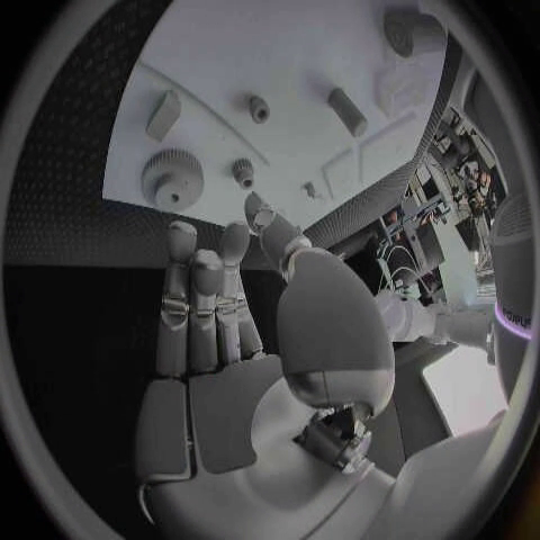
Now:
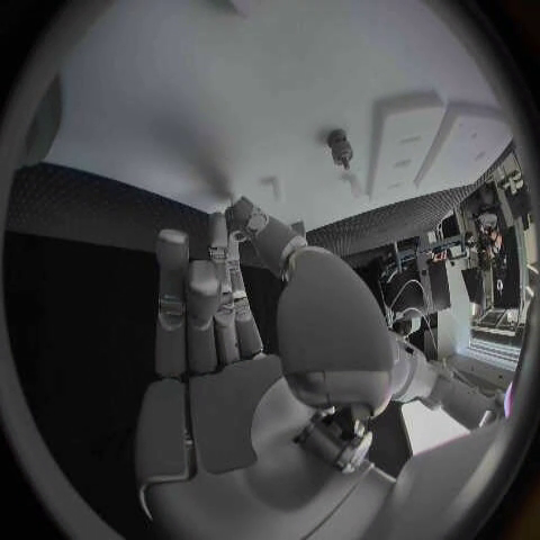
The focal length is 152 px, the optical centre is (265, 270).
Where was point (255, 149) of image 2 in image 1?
[275, 199]
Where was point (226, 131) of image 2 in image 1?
[264, 195]
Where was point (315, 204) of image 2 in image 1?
[304, 214]
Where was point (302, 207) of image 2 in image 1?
[297, 218]
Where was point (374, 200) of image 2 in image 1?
[339, 200]
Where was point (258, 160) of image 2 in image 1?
[275, 203]
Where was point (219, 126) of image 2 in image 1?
[262, 195]
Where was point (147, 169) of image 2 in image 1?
[226, 215]
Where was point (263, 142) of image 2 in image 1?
[278, 196]
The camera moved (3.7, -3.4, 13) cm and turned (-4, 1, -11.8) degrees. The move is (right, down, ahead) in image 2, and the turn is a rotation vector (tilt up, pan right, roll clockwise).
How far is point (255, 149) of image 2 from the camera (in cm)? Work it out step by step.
Match in image 1: (275, 199)
Lens distortion: too large to triangulate
Depth: about 8.9 cm
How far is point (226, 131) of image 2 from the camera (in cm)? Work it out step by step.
Match in image 1: (264, 195)
Lens distortion: too large to triangulate
Depth: about 7.2 cm
